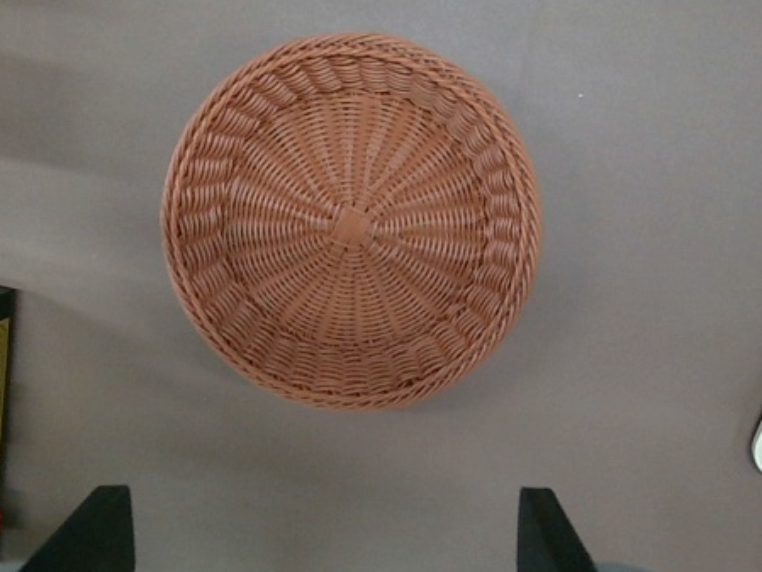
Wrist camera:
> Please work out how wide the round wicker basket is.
29.0 centimeters.
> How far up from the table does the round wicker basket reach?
5.8 centimeters.
